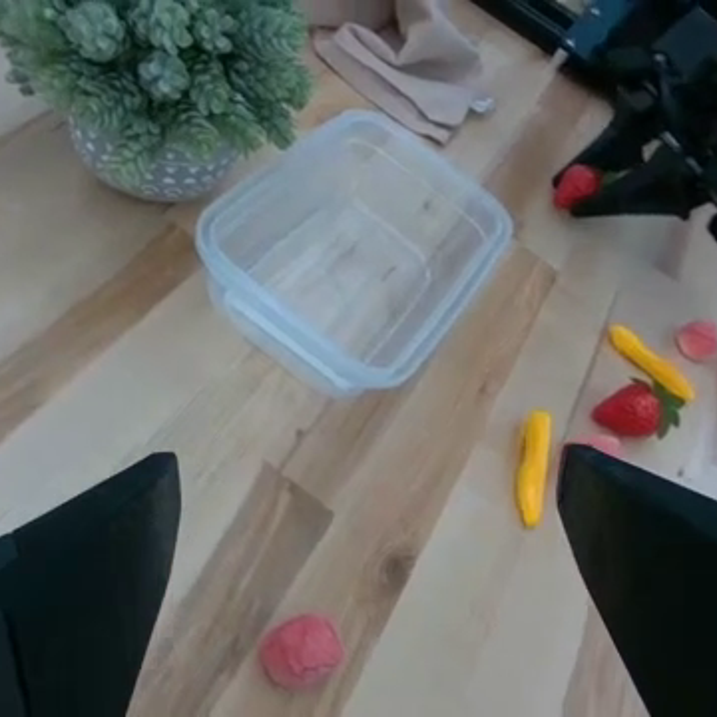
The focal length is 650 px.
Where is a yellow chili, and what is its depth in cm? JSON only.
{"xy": [626, 341], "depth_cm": 42.7}
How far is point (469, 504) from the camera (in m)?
0.33
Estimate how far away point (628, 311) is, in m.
0.46
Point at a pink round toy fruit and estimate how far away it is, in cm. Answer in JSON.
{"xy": [303, 650], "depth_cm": 24.0}
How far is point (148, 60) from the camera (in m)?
0.26
